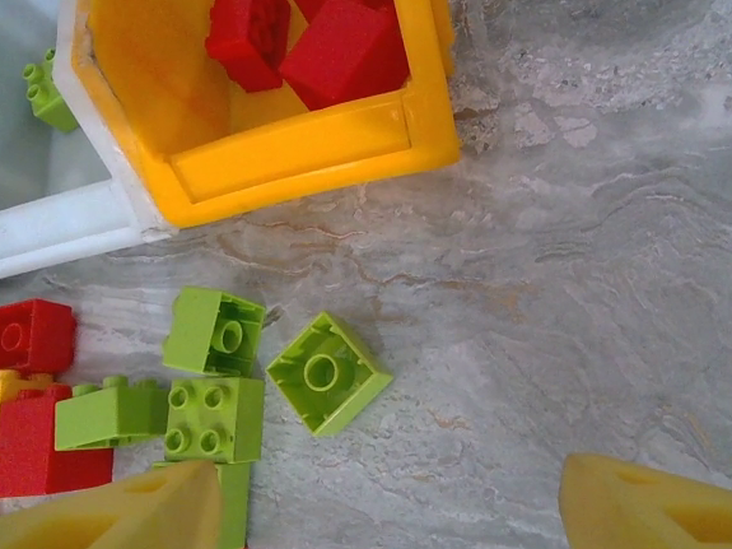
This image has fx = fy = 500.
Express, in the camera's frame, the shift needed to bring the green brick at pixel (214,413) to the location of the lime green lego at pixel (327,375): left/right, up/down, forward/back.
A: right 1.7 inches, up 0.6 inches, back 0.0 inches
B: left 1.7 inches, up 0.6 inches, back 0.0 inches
A: right 1.7 inches, up 0.6 inches, back 0.0 inches
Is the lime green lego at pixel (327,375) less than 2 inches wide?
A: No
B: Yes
B: Yes
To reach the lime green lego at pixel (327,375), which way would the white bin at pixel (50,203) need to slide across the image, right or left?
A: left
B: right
B: right
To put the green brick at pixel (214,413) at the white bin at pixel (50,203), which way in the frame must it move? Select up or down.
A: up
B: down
A: up
